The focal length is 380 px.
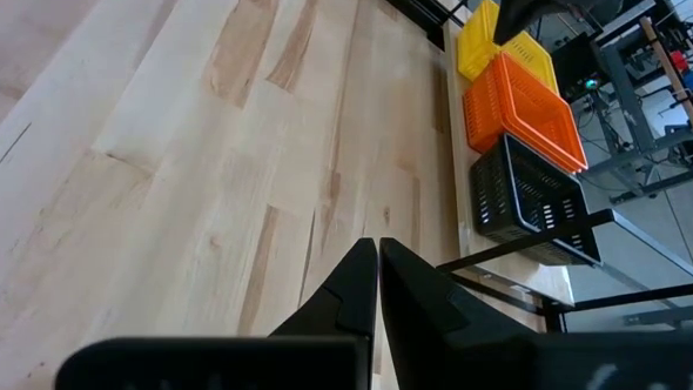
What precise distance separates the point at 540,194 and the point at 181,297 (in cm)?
41.8

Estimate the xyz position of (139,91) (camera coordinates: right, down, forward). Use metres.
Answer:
(-0.158, -0.079, 0.291)

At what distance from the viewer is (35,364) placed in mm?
197

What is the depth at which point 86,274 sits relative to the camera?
0.226 m

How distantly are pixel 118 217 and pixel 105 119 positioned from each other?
0.074 metres

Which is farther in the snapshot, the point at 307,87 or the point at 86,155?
the point at 307,87

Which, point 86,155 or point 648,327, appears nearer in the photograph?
point 86,155

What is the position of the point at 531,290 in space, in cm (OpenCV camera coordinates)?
(20.9, 10.8, 43.2)

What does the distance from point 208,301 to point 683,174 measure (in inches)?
156.01

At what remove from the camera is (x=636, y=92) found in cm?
327.3

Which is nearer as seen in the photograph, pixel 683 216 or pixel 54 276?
pixel 54 276

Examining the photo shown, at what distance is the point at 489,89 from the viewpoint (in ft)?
1.505

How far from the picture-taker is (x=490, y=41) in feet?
1.616

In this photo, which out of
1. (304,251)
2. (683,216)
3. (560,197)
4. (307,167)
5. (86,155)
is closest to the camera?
(86,155)

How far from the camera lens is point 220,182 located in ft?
0.989

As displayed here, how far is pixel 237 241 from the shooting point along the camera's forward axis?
291 mm

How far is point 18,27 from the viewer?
25.6 cm

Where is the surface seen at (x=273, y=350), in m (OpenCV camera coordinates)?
(-0.007, 0.014, 0.035)

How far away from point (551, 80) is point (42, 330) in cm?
62.7

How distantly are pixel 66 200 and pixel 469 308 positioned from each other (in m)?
0.257

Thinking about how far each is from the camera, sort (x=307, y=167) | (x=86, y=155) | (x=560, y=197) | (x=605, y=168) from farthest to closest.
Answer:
(x=605, y=168)
(x=560, y=197)
(x=307, y=167)
(x=86, y=155)

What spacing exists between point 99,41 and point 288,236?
0.207 m

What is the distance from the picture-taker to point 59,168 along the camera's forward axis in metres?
0.238
